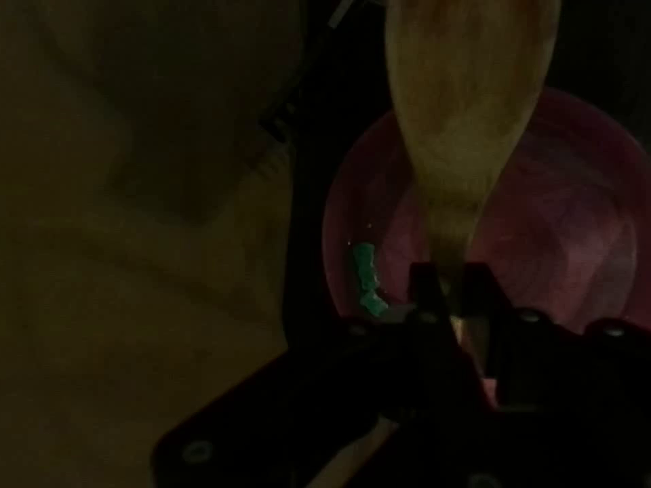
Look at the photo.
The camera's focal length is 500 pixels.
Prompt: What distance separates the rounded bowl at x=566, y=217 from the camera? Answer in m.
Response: About 0.255 m.

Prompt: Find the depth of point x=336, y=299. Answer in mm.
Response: Maybe 310 mm.

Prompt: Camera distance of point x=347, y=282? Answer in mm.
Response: About 313 mm from the camera.

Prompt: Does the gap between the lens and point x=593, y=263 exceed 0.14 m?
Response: yes

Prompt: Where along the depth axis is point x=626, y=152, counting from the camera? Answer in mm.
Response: The depth is 225 mm.

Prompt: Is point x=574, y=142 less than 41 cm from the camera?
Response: yes

